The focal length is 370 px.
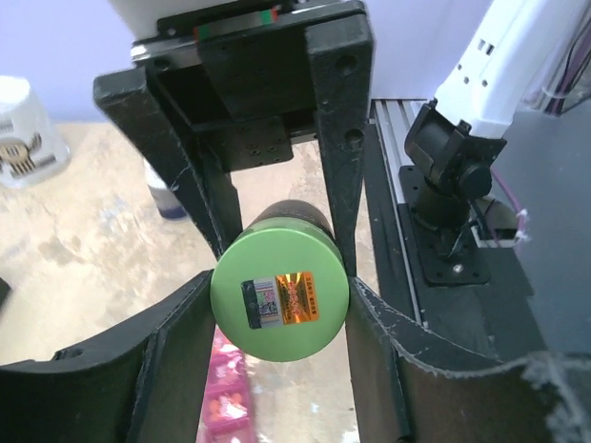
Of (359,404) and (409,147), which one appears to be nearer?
(359,404)

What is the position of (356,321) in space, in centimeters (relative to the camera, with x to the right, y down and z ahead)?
(2.0, 3.2, 11.9)

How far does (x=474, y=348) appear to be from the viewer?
0.352 meters

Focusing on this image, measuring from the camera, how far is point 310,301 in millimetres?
129

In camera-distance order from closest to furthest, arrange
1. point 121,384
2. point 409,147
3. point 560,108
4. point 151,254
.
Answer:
point 121,384, point 409,147, point 151,254, point 560,108

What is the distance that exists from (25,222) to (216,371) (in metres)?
0.355

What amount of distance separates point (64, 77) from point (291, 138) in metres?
0.648

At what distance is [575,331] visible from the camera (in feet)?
1.174

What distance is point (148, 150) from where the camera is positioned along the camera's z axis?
0.481ft

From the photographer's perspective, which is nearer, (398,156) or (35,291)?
(35,291)

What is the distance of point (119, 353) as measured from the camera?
0.240 ft

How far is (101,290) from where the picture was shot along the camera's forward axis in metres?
0.415

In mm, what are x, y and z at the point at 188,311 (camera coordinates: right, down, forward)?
(-30, 25, 106)

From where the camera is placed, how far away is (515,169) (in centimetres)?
52.6

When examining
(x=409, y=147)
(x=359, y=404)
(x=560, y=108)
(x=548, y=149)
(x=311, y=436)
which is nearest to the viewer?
(x=359, y=404)

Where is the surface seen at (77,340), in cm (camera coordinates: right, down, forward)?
(-22.1, 12.1, 37.5)

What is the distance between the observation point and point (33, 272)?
1.423 ft

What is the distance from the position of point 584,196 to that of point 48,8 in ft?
2.717

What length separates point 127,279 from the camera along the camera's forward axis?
42.5 cm

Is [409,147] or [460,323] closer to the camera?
[460,323]

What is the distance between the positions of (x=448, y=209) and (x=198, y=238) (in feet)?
0.979

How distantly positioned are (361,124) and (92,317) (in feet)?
1.219

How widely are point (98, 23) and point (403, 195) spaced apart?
1.784 ft
